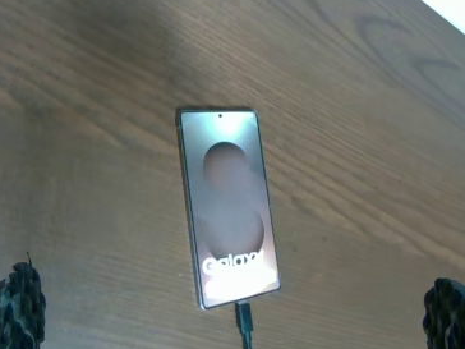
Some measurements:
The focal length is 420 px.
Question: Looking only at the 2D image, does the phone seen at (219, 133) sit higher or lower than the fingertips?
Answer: higher

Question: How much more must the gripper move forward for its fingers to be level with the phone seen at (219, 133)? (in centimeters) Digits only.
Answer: 26.1

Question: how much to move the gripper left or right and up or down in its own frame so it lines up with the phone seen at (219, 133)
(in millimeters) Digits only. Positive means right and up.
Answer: -21, -69

